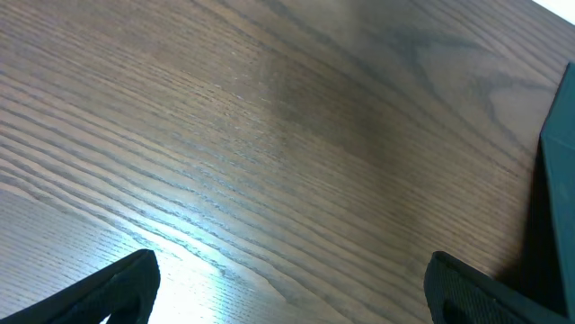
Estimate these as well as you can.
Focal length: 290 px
dist pixel (58, 160) to pixel (201, 85) (millimeters) = 129
dist pixel (410, 45) to pixel (519, 184) (millimeters) = 172
dist pixel (176, 294) to pixel (61, 238) (millimeters) = 102
measured depth of pixel (410, 45) (millimeters) = 266
pixel (519, 184) depth value (millimeters) = 281
